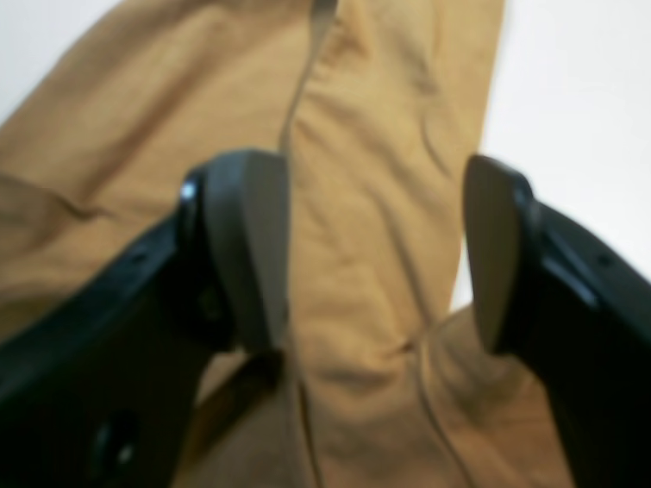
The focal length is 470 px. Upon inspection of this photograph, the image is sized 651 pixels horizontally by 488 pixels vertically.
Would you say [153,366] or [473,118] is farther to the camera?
[473,118]

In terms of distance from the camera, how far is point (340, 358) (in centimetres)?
19.3

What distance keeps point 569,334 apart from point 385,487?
0.12 metres

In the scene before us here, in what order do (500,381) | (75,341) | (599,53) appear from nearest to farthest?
(75,341) → (500,381) → (599,53)

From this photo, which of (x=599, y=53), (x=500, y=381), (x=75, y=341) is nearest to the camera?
(x=75, y=341)

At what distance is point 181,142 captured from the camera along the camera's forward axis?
24.9cm

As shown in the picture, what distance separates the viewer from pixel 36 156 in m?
0.25

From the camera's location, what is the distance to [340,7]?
0.27m

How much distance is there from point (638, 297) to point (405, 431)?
5.24 inches

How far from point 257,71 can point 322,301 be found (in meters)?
0.14

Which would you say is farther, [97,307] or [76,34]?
[76,34]

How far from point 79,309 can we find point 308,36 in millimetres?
238

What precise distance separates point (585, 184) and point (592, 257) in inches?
6.95

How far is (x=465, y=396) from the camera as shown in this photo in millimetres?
180

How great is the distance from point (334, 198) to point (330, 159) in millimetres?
22

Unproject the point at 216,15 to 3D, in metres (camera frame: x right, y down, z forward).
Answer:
(-0.063, -0.134, 0.279)

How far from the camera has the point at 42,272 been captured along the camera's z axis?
8.30 inches

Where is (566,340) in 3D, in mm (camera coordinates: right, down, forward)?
(40, 16, 75)

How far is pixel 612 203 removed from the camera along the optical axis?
0.22 m

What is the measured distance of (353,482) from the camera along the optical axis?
17.5 centimetres

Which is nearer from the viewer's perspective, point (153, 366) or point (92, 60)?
point (153, 366)

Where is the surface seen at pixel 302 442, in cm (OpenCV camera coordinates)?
(-0.8, 7.4, 18.1)

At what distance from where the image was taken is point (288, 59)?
10.47 inches
